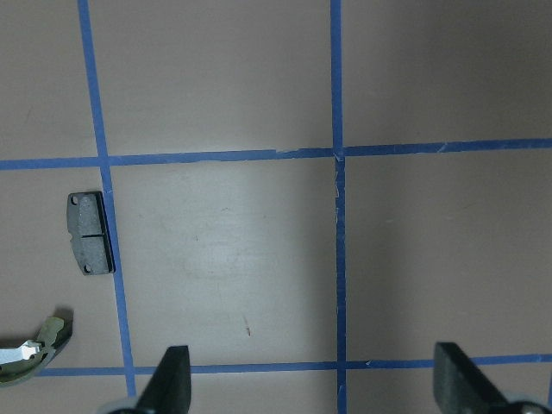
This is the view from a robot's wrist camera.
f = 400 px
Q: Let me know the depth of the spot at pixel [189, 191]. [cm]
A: About 41.6 cm from the camera.
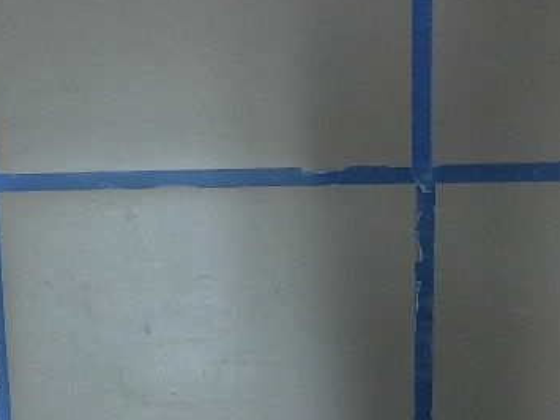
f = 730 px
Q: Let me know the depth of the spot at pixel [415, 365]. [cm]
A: About 41.3 cm from the camera.
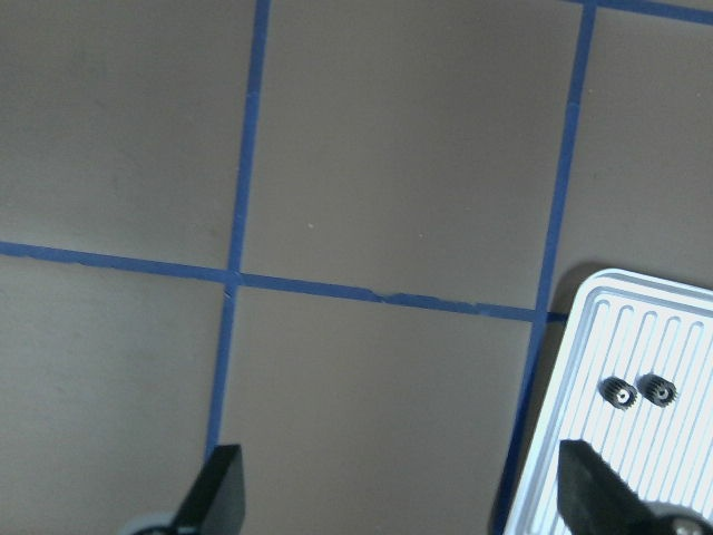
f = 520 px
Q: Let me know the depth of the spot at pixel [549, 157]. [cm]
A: About 39.3 cm from the camera.
